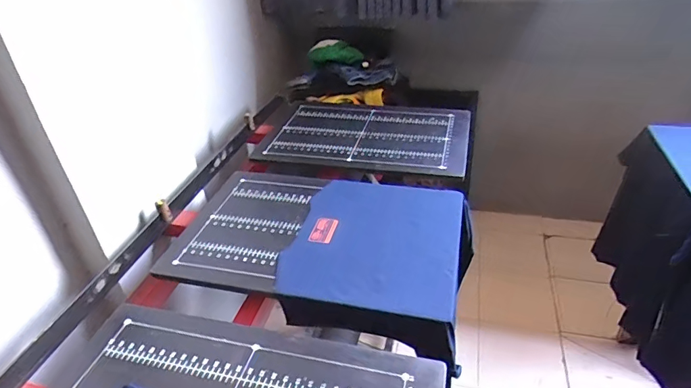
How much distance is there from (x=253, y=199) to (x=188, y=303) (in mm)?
319

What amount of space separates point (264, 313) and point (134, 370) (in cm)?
24.3

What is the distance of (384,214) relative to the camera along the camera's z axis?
105.4 centimetres

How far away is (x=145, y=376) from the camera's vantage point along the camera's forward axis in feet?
2.392

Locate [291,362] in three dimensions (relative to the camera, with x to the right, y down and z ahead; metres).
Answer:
(-0.089, 0.275, 0.741)

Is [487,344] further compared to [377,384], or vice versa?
[487,344]

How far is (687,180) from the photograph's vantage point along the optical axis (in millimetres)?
1394

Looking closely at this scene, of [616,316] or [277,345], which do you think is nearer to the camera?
[277,345]

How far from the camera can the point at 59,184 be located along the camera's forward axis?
86.4 centimetres

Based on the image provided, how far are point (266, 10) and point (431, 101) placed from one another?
86.0 centimetres

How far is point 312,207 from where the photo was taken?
1103mm

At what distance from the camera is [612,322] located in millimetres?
1947

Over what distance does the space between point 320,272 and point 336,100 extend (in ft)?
3.291

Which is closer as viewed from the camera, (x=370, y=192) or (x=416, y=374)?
(x=416, y=374)

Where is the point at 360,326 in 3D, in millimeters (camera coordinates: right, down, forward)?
(28, 252, 861)

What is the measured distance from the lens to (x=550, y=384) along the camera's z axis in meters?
1.746

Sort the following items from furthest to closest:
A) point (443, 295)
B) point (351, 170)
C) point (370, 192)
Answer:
point (351, 170) → point (370, 192) → point (443, 295)

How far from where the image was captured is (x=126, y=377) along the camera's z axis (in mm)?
728

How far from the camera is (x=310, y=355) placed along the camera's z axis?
29.64 inches

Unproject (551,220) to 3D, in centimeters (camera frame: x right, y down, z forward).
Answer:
(113.3, 14.7, 250.1)

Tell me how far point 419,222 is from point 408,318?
277 mm

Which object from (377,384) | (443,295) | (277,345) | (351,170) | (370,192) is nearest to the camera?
(377,384)

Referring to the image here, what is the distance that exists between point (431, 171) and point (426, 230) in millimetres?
274
